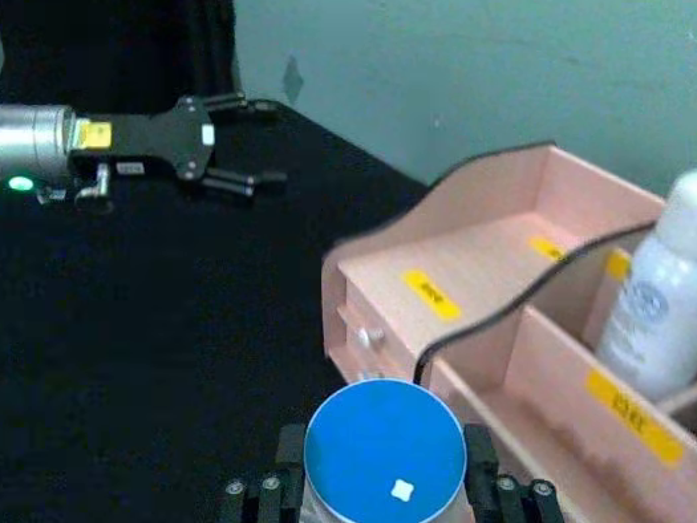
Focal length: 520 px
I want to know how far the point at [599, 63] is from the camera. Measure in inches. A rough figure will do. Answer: 16 inches
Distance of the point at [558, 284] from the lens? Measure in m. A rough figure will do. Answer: 0.28 metres
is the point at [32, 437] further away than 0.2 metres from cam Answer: yes
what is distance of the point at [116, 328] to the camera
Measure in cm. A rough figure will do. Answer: 42 centimetres
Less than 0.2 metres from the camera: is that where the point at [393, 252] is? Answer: no
